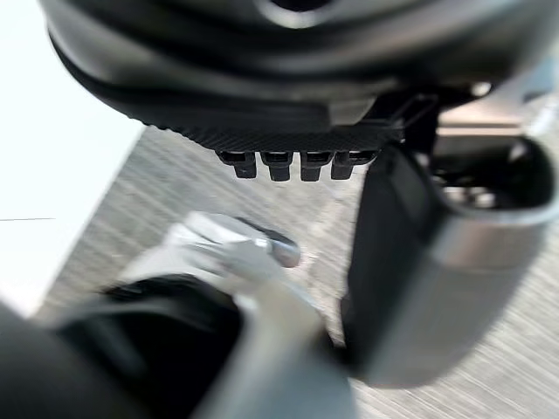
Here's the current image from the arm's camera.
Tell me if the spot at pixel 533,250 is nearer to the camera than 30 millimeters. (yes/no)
No
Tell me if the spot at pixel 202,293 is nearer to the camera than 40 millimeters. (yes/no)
No
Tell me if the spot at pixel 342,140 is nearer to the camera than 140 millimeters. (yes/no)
Yes
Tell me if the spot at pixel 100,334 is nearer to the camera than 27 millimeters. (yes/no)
No
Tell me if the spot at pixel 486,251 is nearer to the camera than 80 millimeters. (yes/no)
Yes
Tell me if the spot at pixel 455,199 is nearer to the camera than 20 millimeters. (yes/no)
No
